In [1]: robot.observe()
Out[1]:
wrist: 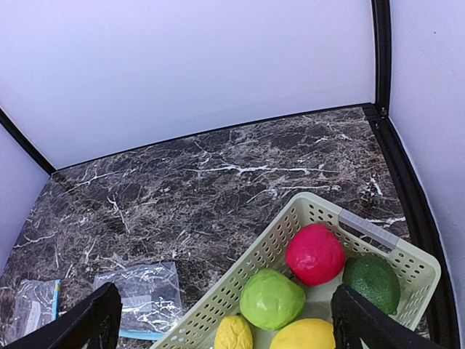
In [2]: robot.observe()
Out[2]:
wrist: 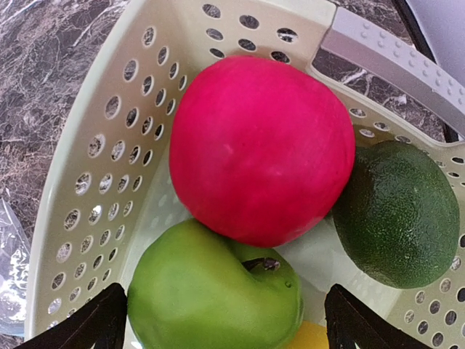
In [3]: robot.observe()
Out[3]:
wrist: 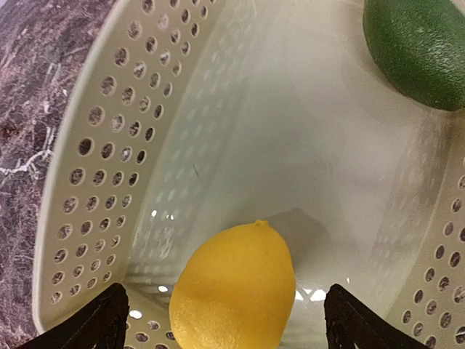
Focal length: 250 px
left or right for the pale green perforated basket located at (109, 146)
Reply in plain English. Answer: Left, judging by the image.
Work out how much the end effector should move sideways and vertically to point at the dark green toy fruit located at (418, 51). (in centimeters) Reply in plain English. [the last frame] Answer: Move 9.7 centimetres to the right and 10.5 centimetres up.
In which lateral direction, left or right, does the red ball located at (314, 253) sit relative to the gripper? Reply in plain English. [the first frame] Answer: Right, as far as I can tell.
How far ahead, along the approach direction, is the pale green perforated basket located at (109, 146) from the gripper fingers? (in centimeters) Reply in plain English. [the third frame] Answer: The pale green perforated basket located at (109, 146) is 4.9 centimetres ahead.
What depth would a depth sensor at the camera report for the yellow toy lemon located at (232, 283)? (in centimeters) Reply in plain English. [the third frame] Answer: About 10.1 centimetres from the camera.
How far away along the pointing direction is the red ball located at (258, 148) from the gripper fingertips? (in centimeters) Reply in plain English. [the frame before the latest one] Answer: About 0.8 centimetres.
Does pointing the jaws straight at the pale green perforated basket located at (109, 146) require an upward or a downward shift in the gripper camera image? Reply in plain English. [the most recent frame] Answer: It's up.
